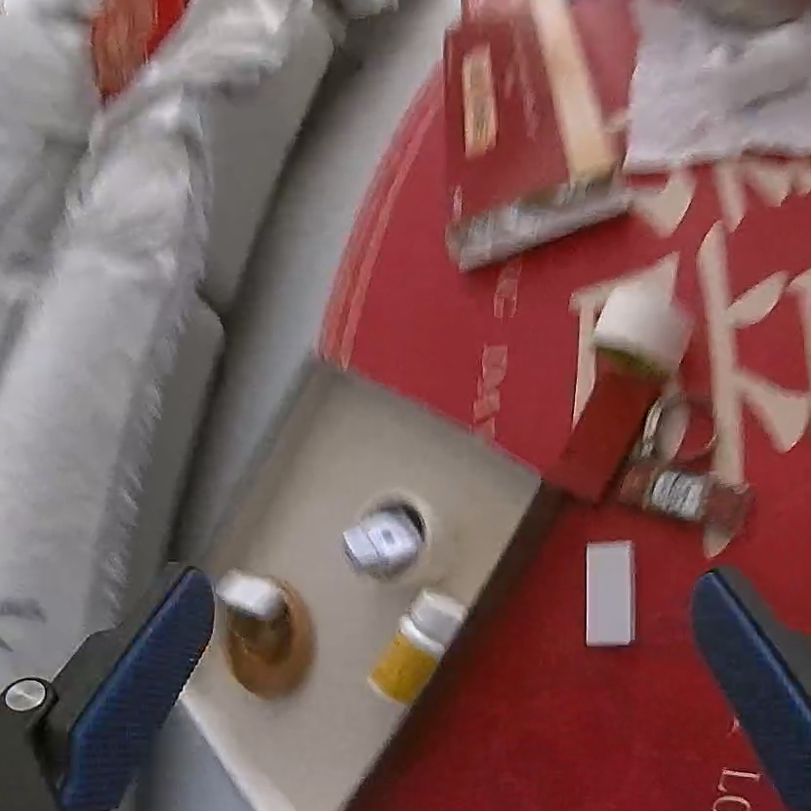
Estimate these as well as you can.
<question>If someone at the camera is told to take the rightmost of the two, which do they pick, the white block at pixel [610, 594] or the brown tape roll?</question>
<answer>the white block</answer>
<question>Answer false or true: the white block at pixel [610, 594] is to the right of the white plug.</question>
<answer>true</answer>
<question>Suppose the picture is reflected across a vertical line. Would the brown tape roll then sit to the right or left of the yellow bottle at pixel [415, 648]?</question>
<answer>right</answer>
